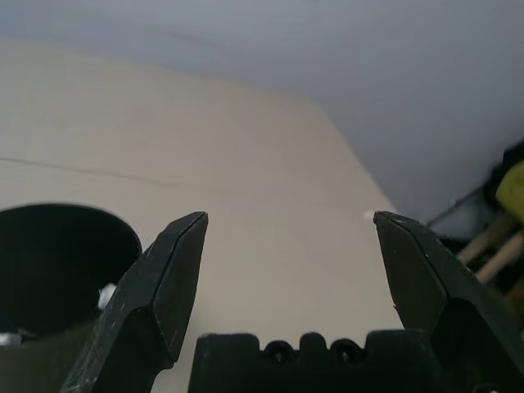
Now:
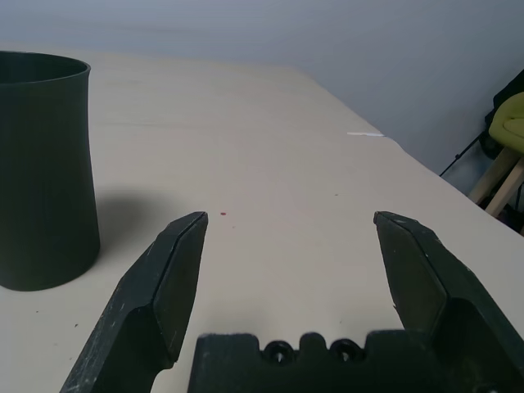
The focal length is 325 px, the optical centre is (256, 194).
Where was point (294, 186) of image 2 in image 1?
[312, 305]
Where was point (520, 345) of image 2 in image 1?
on the gripper
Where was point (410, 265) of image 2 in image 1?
on the gripper
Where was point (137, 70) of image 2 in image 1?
[163, 101]
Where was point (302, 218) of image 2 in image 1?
hidden
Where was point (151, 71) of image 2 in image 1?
[176, 103]
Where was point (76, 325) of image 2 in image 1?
out of view
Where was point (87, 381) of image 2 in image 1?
on the gripper
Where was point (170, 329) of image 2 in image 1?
on the gripper
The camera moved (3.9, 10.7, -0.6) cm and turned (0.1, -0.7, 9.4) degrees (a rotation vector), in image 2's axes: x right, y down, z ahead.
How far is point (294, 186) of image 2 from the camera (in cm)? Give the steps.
Match in image 1: (312, 305)
Lens distortion: small
Without the rotation = (312, 305) rotated by (-0.1, 0.7, -9.4) degrees = (334, 295)
Parallax in y = 295 − 186 = 109 px
Pixels from centre = 295 − 194 = 101 px
Depth = (focal length × move down − pixels from centre × move ahead) / parallax = (325 × 10.7 − 101 × (-0.6)) / 109 = (3477.5 − (-60.6)) / 109 = 3538.1 / 109 = 32.5 cm
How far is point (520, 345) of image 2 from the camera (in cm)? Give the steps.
Match in image 1: it moves with the camera, so can't triangulate
Estimated depth ≈ 6.4 cm
